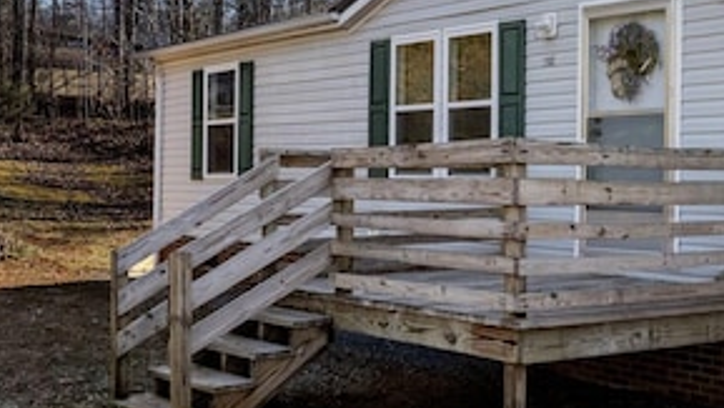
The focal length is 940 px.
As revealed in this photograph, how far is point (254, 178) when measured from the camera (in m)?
6.69

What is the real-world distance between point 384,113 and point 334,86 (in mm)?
890

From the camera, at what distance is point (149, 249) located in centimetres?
668

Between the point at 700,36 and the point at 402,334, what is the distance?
285 centimetres

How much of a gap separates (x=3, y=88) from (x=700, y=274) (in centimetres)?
1677

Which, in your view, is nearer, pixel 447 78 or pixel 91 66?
pixel 447 78

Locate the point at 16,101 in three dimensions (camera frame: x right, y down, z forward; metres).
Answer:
(-6.73, -2.06, 19.79)

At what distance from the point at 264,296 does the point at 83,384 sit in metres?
2.61

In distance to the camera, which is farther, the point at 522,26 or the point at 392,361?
the point at 392,361

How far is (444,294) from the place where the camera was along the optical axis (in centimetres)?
508

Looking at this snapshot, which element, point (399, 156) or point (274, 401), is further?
point (274, 401)

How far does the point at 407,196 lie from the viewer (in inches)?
212

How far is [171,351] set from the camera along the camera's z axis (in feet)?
18.9

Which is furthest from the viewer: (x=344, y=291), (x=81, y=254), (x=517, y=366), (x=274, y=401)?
(x=81, y=254)

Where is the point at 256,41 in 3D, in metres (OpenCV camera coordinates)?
(-1.09, -1.74, 10.23)

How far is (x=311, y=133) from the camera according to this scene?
31.4 ft

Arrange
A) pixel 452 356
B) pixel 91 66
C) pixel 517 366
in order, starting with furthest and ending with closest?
pixel 91 66 > pixel 452 356 > pixel 517 366

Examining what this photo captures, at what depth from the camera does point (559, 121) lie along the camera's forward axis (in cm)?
689

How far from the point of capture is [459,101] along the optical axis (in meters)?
7.87

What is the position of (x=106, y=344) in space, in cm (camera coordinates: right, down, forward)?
(-236, 131, 935)

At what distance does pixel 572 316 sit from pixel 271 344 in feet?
6.85

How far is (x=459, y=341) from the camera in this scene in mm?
4988

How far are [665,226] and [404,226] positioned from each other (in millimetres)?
1553
